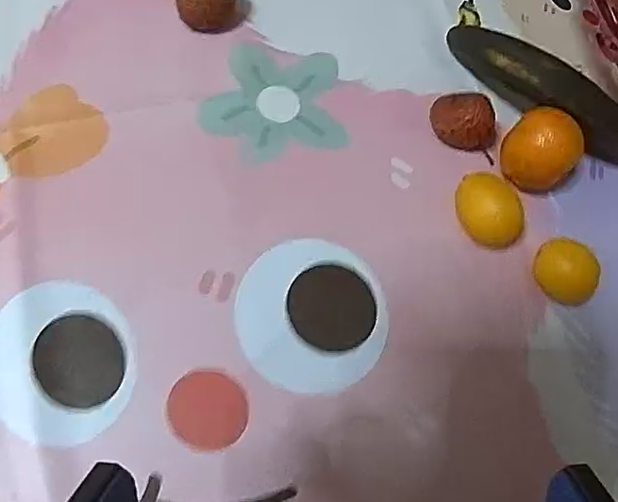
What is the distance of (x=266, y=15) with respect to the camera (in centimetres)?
29.9

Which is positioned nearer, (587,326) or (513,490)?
(513,490)

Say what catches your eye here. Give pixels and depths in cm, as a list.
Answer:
- cartoon-printed tablecloth (186, 338): 23.9 cm
- dark long fruit (536, 78): 27.2 cm

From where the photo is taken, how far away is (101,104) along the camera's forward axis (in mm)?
263

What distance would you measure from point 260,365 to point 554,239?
0.16 meters

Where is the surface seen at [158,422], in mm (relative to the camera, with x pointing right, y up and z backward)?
(-62, -69, -226)

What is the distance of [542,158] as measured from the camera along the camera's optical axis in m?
0.27

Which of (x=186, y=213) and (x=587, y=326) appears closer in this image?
(x=186, y=213)

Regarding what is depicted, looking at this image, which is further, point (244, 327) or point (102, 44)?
point (102, 44)

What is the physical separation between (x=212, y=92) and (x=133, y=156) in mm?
51

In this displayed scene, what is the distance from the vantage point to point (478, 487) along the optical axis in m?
0.24

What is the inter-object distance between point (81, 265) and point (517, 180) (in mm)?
215

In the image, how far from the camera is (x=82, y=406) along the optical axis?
221 mm

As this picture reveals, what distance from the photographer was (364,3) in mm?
318

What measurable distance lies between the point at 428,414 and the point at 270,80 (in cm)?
18.0

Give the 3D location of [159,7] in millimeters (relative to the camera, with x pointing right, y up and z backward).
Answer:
(-80, 133, -287)

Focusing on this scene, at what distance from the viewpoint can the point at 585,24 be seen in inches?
14.31

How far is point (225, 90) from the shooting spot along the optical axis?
279 millimetres
